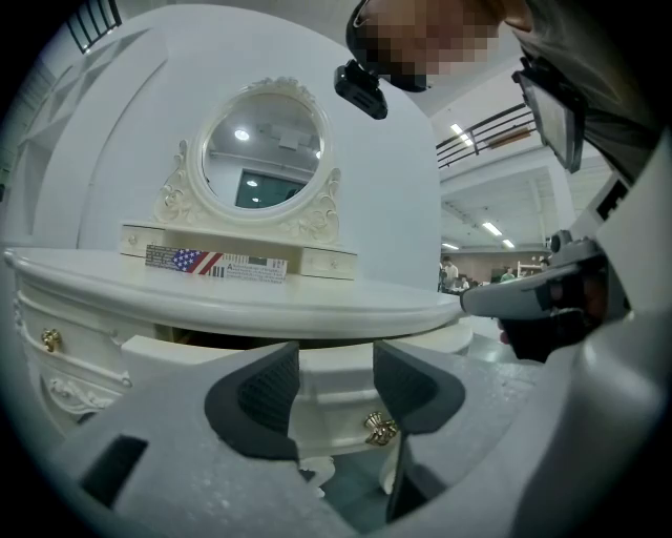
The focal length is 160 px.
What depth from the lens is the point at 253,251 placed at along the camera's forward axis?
0.376 meters

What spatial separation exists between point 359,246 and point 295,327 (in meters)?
0.547

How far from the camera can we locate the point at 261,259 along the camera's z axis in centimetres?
22.1

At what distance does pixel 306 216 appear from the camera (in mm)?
524

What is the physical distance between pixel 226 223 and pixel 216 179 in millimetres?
187

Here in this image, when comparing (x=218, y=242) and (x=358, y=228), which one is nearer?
(x=218, y=242)

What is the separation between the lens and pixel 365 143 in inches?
25.58

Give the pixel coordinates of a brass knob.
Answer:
(381, 428)

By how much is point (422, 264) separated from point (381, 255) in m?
0.306

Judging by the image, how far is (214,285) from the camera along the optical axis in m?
0.153

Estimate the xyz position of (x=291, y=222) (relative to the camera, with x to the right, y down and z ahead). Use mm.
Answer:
(-153, -152, 508)

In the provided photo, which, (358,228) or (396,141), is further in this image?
(396,141)

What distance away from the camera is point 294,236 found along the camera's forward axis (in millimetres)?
511

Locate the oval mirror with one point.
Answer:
[261,147]

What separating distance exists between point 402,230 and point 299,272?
1.867ft

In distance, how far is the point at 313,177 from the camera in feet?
1.734

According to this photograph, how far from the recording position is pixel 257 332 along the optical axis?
119 millimetres

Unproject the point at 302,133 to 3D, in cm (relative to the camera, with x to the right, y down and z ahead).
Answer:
(-14.2, -55.6, 53.6)

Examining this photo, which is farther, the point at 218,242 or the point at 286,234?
the point at 286,234
